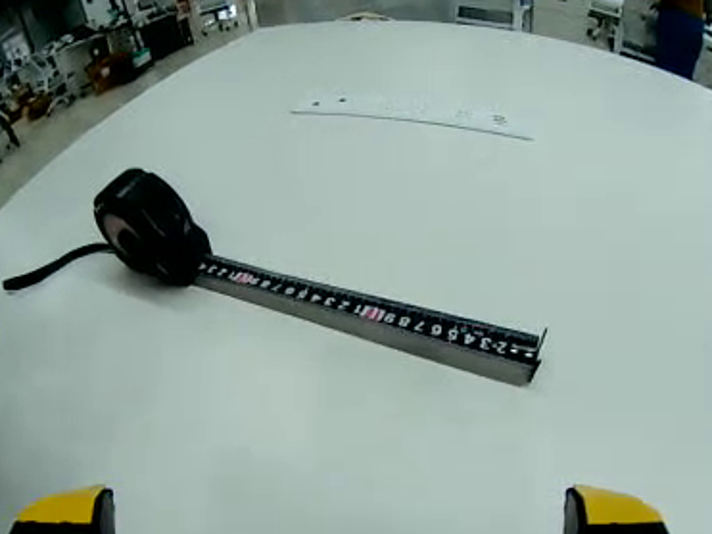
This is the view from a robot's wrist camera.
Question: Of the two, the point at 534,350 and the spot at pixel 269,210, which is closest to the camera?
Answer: The point at 534,350 is nearer.

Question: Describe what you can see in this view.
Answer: A black tape measure lies on a smooth white surface with its blade pulled out, and a pale ruler-like strip lies farther back. Two yellow-and-black gripper tips show at the bottom corners. Beyond the surface is a cluttered room, with part of a person at the upper right.

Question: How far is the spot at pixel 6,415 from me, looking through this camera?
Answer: Maybe 22 cm.

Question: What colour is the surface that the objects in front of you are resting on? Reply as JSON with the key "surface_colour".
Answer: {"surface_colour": "white"}

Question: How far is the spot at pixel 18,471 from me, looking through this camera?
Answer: Looks like 19 cm.

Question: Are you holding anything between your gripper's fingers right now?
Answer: No, nothing is held.

